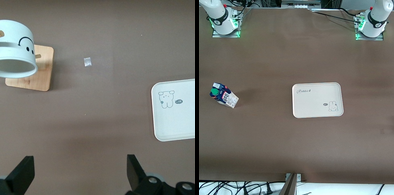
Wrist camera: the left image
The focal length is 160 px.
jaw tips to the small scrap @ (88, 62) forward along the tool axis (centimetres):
42
